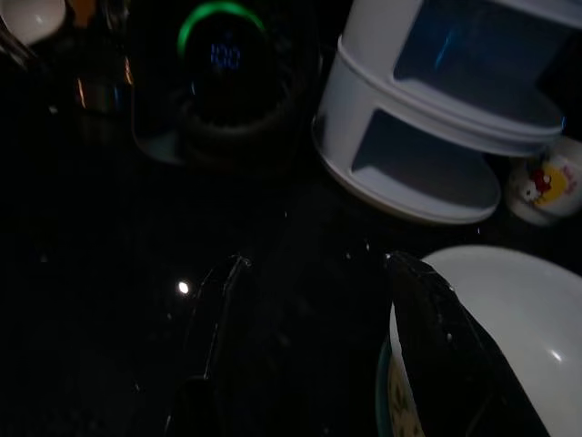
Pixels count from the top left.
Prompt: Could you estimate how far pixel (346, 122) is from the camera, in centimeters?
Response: approx. 36.3 centimeters

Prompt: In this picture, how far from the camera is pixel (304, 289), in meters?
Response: approx. 0.286 meters

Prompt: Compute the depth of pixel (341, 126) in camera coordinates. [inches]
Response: approx. 14.5 inches

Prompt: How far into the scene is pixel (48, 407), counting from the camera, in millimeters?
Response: approx. 197 millimeters

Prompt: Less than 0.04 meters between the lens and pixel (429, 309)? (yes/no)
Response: no

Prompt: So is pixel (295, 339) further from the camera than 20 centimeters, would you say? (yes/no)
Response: yes

